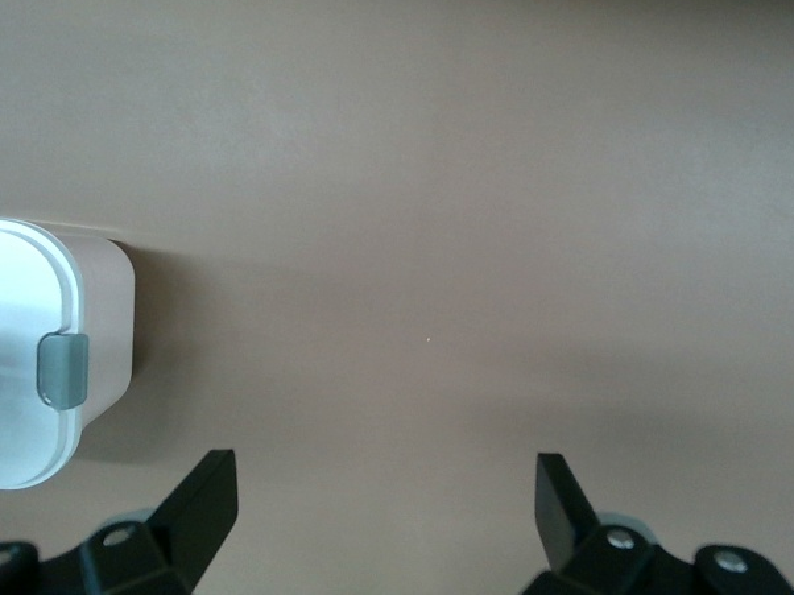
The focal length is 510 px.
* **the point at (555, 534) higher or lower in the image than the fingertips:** lower
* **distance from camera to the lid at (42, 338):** 422mm
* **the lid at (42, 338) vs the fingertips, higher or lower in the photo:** higher
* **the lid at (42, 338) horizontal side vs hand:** left
